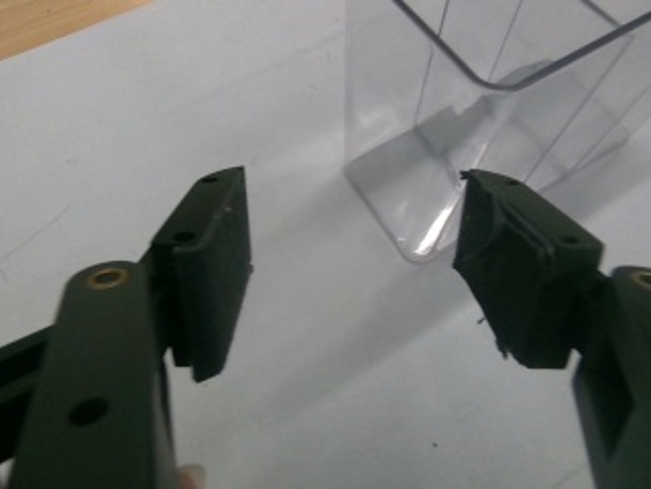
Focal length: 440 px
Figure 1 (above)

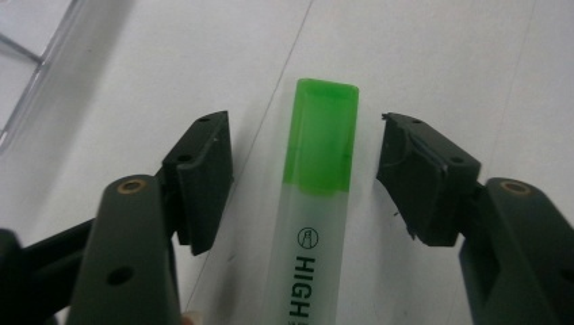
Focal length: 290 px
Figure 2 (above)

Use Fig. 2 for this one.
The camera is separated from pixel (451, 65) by 12 centimetres.
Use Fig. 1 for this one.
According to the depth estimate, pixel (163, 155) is 21 centimetres from the camera.
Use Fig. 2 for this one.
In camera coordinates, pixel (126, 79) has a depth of 12 centimetres.
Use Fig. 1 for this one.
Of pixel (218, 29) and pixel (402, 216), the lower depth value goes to pixel (402, 216).
